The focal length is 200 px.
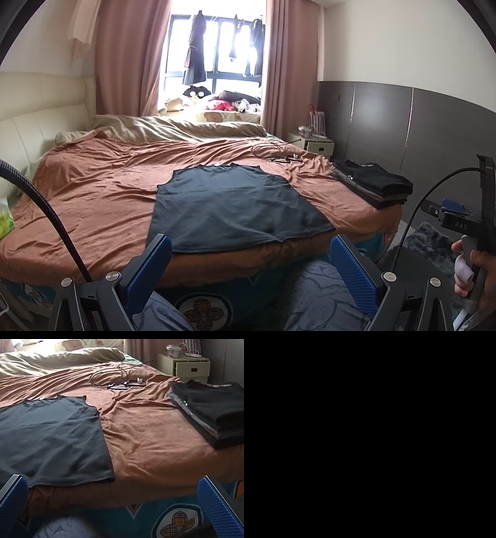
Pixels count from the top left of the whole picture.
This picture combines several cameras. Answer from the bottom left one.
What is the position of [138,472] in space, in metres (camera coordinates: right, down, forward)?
(0.030, 0.063, 0.382)

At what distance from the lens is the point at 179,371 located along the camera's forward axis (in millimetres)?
1470

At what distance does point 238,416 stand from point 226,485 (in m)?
0.179

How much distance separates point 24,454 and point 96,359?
1.094 metres

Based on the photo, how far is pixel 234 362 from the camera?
1242 mm

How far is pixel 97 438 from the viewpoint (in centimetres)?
46.5

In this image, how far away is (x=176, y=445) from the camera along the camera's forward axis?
1.444 feet

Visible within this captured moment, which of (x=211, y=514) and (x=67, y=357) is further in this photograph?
(x=67, y=357)

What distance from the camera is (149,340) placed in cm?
168.5

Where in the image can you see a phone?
(119, 387)

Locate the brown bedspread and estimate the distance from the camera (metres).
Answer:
[148,434], 0.482 metres

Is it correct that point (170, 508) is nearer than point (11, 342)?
Yes

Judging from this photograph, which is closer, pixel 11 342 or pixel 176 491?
pixel 176 491

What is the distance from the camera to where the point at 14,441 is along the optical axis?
45.8 centimetres

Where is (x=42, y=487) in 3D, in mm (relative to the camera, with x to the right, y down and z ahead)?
(-138, 89, 342)

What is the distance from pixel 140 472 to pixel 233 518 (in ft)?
1.010

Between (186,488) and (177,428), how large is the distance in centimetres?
15.6

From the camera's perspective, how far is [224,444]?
1.374 ft

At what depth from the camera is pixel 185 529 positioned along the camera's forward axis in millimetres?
468
